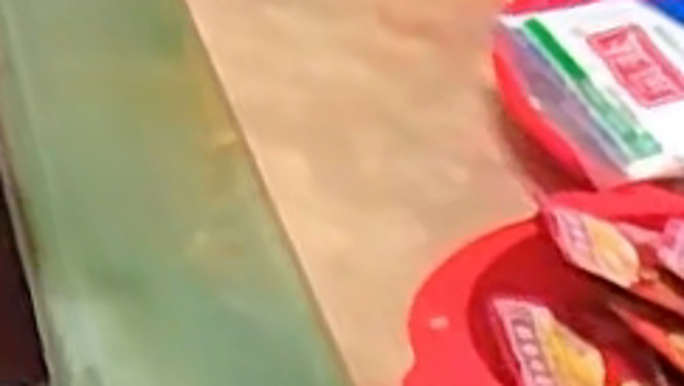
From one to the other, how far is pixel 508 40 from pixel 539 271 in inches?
6.26

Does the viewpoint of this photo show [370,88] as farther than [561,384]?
Yes

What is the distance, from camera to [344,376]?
0.609 metres

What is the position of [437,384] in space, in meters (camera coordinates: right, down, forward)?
(0.032, 0.066, 0.558)

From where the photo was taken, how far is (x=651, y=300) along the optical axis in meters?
0.579

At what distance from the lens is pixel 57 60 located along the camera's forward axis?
2.475ft

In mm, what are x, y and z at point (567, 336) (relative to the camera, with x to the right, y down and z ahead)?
(81, 52, 592)

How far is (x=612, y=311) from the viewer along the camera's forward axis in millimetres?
588

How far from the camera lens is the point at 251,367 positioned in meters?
0.605

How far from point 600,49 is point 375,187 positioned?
0.114m

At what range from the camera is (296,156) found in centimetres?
70.9

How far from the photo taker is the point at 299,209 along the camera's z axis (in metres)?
0.680

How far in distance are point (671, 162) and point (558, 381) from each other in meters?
0.146

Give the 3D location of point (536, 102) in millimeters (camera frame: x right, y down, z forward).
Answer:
(85, -40, 715)

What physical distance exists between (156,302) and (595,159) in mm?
198

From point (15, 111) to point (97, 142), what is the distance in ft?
0.158

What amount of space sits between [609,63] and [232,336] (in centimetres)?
20.7

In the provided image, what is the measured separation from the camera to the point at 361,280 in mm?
652

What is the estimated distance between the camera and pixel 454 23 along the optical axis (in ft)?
2.635
